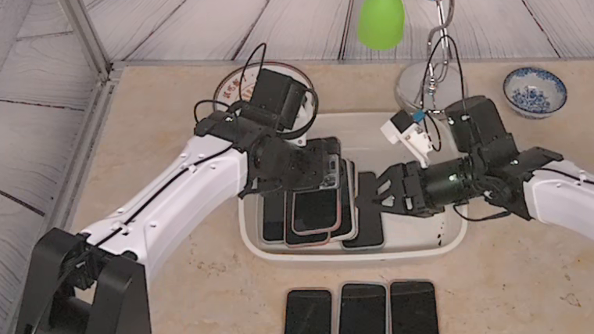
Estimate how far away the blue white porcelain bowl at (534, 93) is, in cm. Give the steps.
Real size ≈ 12.2 cm
Edge pixels: (501, 93), (566, 93)
Apparent size = 566 − 501 = 65 px
Focal length ≈ 590 px
Distance from the camera = focal length × real size ÷ apparent size = 590 × 12.2 ÷ 65 = 110.7 cm
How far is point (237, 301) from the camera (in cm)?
91.3
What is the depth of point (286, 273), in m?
0.939
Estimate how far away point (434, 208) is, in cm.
78.7
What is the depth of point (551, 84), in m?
1.143
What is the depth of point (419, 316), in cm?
88.6
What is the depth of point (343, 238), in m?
0.939
